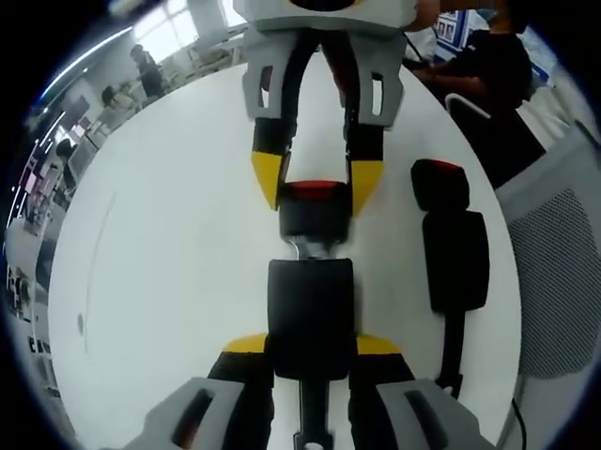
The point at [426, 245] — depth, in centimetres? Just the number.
12.5

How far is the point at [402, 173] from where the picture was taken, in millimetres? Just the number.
164

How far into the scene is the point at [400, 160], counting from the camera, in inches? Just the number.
6.7

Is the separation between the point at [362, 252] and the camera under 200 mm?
yes

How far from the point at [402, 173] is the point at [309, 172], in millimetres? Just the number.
87

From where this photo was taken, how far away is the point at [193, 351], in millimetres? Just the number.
118

